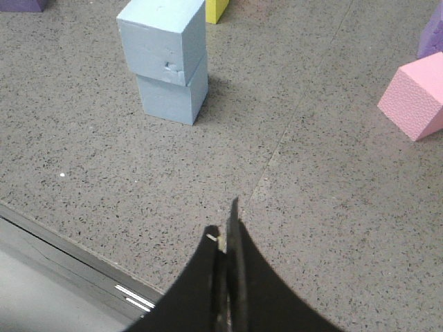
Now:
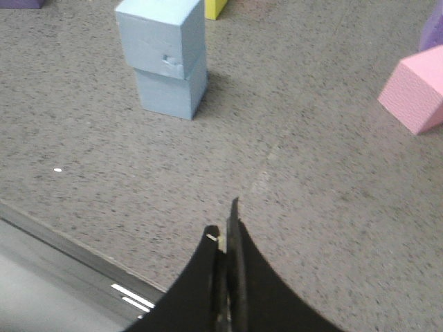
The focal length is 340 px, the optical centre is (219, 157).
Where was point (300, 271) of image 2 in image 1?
[300, 277]
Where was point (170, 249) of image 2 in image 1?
[173, 255]
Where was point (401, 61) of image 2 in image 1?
[400, 68]
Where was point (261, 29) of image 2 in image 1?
[262, 33]
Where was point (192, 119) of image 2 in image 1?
[194, 124]
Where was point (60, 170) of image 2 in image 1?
[64, 175]
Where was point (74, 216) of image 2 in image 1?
[79, 221]
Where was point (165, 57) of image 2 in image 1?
[166, 64]
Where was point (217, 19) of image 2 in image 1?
[218, 23]
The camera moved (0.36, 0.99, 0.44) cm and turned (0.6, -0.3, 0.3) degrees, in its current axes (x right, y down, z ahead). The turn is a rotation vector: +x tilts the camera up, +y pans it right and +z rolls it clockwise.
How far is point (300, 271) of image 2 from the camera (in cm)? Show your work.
Same point in image 1: (300, 277)
Lens distortion: small
Without the rotation = (300, 277) rotated by (-0.6, 0.3, -0.3) degrees = (303, 281)
Shift in y = 281 - 271 = 10 px
Pixels from centre = 281 - 157 = 124 px
Depth = (focal length * move down - pixels from centre * move ahead) / shift = (340 * 0.99 - 124 * 0.44) / 10 = (336.6 - 54.56) / 10 = 282.04 / 10 = 28.2 cm
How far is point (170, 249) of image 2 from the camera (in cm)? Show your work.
Same point in image 1: (173, 255)
Lens distortion: small
Without the rotation = (173, 255) rotated by (-0.6, 0.3, -0.3) degrees = (175, 259)
Shift in y = 259 - 249 = 10 px
Pixels from centre = 259 - 157 = 102 px
Depth = (focal length * move down - pixels from centre * move ahead) / shift = (340 * 0.99 - 102 * 0.44) / 10 = (336.6 - 44.88) / 10 = 291.72 / 10 = 29.2 cm
